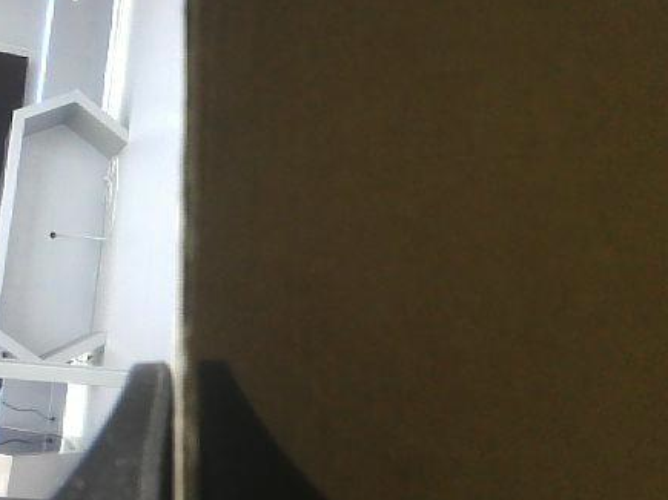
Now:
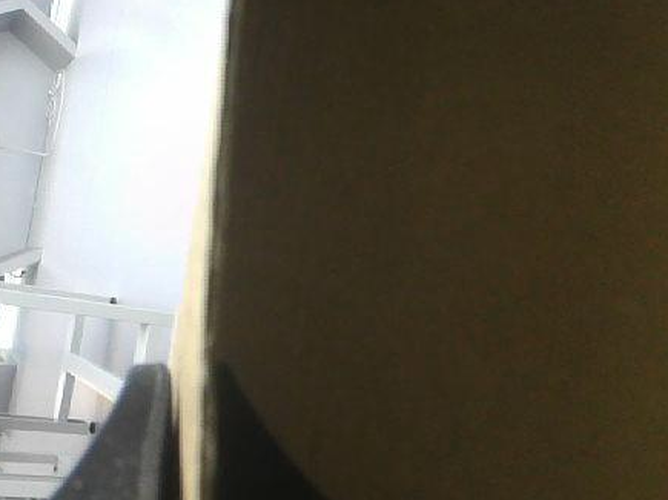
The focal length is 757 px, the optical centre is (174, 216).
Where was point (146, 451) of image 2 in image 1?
on the gripper
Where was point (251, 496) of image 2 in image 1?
on the gripper
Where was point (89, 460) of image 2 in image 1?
on the gripper
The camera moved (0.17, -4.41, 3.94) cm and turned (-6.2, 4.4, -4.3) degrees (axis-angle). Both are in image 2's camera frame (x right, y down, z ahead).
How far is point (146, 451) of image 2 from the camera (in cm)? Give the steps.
Same point in image 1: it moves with the camera, so can't triangulate
Depth by eye ≈ 8.9 cm
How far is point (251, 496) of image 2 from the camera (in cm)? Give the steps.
Same point in image 1: it moves with the camera, so can't triangulate
Depth by eye ≈ 7.9 cm
